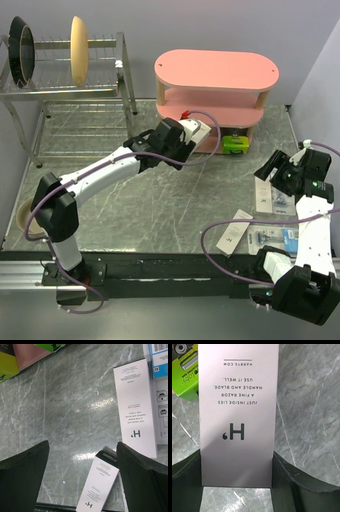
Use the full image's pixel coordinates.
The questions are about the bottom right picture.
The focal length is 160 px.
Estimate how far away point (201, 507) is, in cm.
32.7
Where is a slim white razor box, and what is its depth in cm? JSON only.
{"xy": [237, 408], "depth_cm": 11.6}
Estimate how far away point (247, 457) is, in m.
0.12
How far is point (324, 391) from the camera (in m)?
0.31
